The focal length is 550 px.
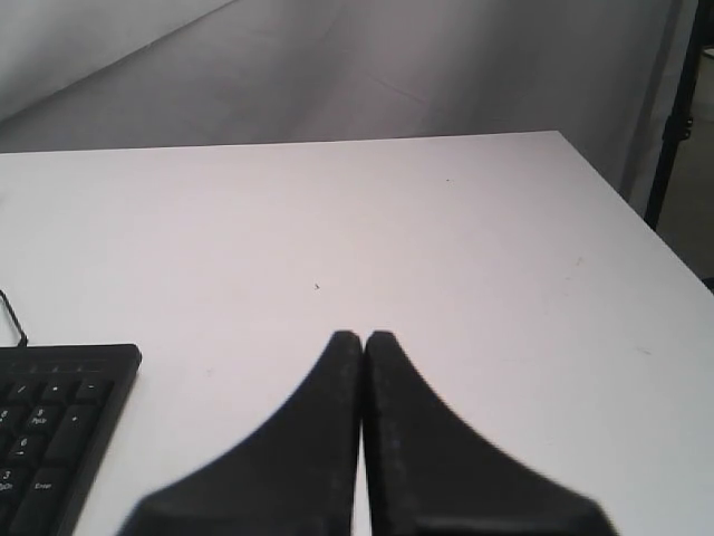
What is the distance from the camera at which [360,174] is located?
1.999 ft

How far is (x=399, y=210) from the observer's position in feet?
1.78

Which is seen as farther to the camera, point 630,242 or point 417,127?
point 417,127

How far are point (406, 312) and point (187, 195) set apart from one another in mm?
287

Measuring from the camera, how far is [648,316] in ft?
1.33

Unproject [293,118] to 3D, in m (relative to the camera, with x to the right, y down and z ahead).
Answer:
(-0.101, -0.208, 0.895)

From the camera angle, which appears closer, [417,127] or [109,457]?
[109,457]

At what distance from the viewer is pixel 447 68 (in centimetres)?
86.7

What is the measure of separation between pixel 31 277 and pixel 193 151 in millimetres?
267

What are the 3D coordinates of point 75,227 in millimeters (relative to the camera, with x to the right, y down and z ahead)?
(-266, -18, 525)

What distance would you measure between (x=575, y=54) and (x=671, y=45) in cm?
15.5

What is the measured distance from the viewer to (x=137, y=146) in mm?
899

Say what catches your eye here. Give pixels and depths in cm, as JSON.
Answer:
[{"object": "dark stand leg", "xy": [674, 112], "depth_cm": 89.3}, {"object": "keyboard", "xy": [50, 430], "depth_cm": 30.3}]

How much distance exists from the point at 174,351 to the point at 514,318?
0.24m

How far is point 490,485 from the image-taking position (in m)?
0.06

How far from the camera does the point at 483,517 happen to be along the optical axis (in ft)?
0.17

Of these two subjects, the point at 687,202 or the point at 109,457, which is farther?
the point at 687,202

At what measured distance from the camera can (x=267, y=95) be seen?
0.87 m
